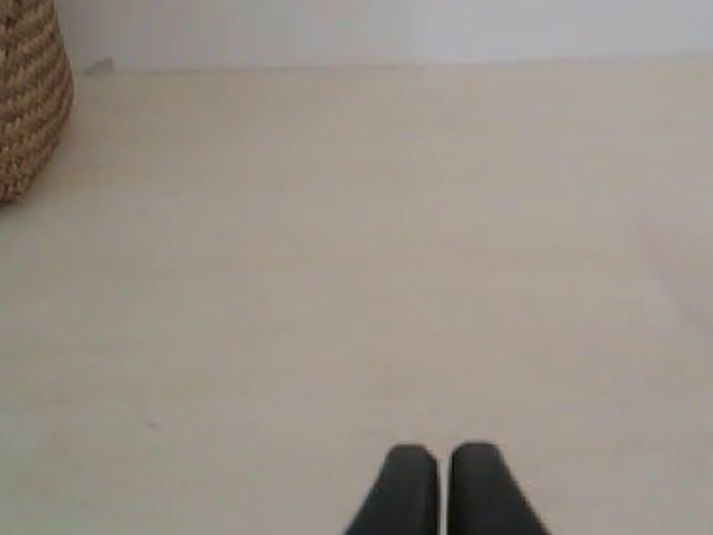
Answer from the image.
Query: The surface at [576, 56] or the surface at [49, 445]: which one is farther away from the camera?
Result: The surface at [576, 56], I'd say.
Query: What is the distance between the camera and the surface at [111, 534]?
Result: 13.6 in.
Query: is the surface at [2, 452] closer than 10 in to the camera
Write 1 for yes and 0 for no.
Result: 0
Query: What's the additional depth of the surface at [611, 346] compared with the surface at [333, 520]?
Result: The surface at [611, 346] is 2.5 in farther back.
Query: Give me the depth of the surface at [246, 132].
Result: Its depth is about 23.5 in.
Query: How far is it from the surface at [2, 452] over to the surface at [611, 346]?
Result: About 9.7 in, straight-line.
